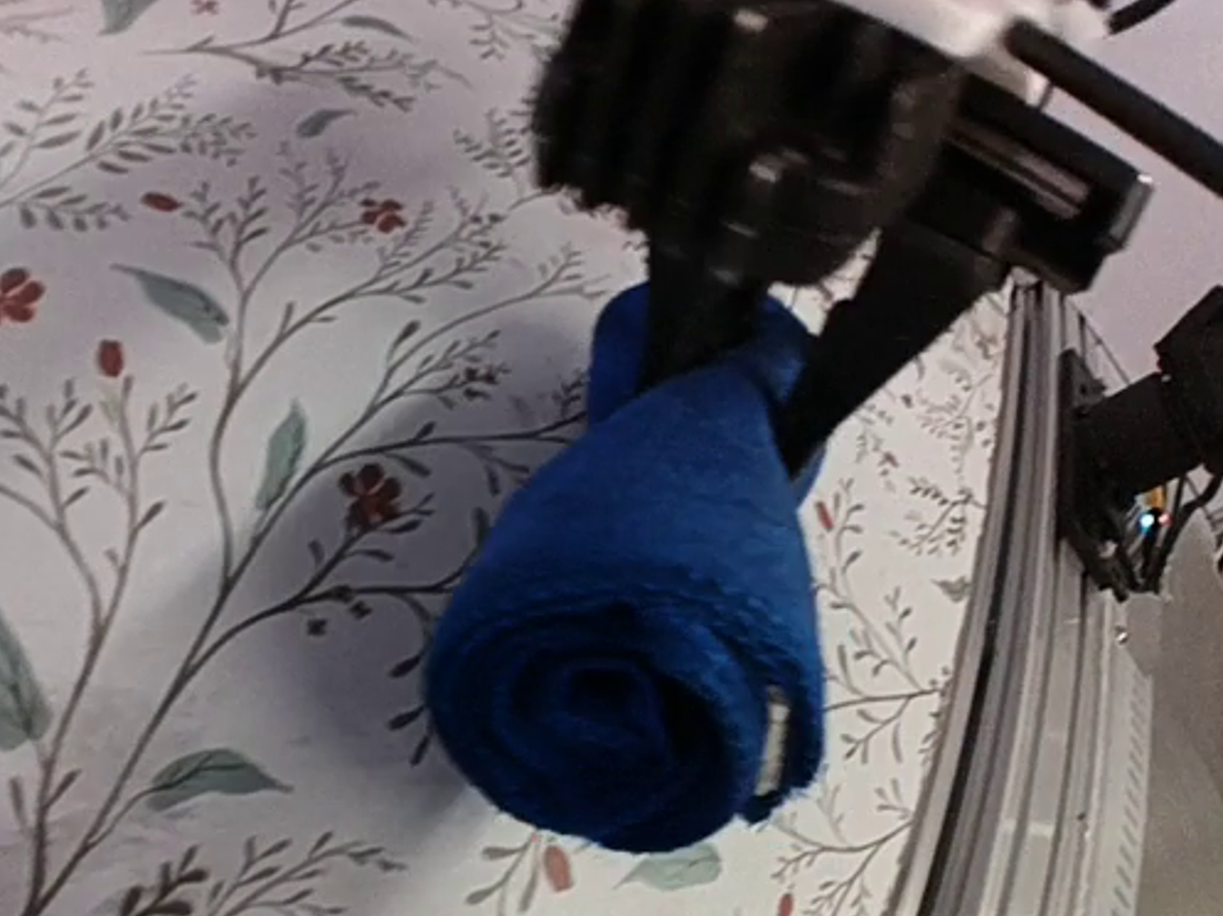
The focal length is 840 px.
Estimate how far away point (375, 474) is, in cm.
18.6
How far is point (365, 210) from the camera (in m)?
0.21
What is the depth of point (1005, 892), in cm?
25.5
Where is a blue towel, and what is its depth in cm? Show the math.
Pixel: (623, 658)
Opposite edges: (471, 570), (808, 570)
Apparent size = 808 - 471 = 337 px
Actual size ≈ 4.8 cm
Distance from the camera = focal length × actual size / apparent size = 840 × 4.8 / 337 = 12.0 cm
